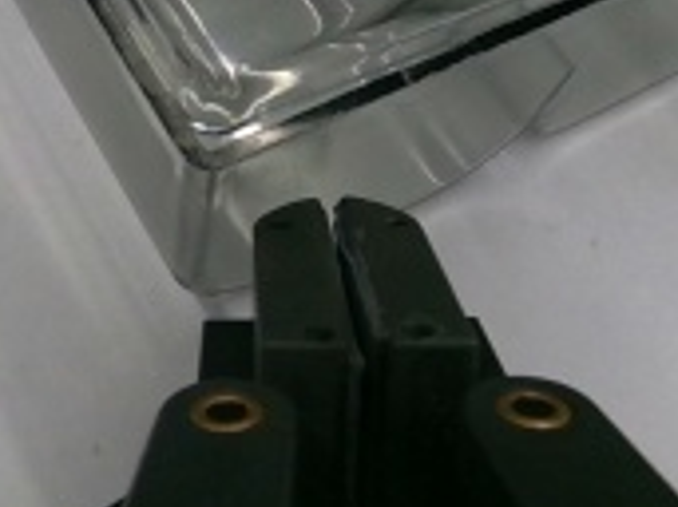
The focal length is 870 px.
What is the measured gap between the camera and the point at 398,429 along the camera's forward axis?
7.6 cm

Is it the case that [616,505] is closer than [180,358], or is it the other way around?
[616,505]

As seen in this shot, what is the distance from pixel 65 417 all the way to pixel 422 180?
6.0 centimetres

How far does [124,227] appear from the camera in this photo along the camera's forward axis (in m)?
0.13

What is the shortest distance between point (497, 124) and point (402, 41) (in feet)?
0.12

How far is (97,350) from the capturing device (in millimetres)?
118

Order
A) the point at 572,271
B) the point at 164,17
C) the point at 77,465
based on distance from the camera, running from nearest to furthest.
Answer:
the point at 164,17 → the point at 77,465 → the point at 572,271

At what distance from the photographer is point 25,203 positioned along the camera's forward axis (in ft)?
0.41

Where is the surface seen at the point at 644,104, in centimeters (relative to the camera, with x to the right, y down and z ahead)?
(5.4, -2.7, 15.8)

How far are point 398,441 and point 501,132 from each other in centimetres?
6.7

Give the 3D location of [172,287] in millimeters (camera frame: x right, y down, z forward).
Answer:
(-24, 5, 124)

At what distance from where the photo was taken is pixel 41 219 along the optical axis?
0.12 metres

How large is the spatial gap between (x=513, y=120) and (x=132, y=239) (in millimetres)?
59

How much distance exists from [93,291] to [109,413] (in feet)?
0.06

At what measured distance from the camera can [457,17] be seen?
0.09 meters

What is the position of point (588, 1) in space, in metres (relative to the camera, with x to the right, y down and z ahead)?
(0.029, -0.029, 0.101)

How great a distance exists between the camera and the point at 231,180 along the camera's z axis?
85mm

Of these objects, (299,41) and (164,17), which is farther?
(299,41)

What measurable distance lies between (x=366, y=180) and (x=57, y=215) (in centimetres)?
5.4

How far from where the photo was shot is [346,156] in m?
0.09

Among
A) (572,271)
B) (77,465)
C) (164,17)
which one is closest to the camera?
(164,17)

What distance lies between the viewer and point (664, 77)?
15.7cm

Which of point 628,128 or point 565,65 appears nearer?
point 565,65
